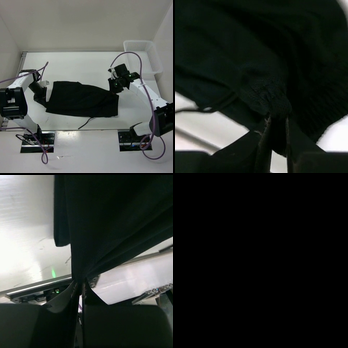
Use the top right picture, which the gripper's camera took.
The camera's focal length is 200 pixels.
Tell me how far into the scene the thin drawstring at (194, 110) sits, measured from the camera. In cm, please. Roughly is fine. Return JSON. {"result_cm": 33}
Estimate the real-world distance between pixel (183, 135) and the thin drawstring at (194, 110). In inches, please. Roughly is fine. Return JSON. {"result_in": 3}
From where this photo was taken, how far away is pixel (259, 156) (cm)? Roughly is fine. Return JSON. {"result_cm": 9}
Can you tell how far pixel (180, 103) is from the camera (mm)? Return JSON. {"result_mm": 348}
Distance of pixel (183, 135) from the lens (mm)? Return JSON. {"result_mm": 374}
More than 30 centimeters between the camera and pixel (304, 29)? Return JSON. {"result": false}
